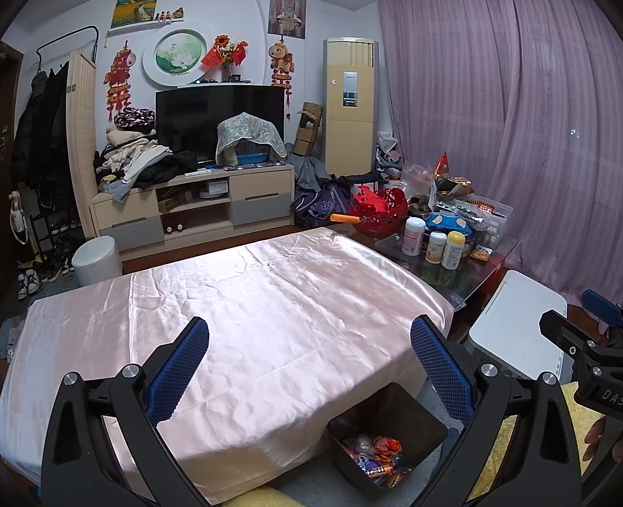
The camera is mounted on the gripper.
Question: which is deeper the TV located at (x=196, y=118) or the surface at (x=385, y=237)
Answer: The TV located at (x=196, y=118).

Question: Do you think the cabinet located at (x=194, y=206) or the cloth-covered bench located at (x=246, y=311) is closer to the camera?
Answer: The cloth-covered bench.

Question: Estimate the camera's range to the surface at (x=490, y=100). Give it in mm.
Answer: ~1195 millimeters.

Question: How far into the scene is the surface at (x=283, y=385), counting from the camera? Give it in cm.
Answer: ~33.1 centimeters.

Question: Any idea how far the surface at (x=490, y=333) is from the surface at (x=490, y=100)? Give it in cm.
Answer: ~166.9 centimeters.

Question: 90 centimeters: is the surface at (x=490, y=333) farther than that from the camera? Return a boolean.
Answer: False

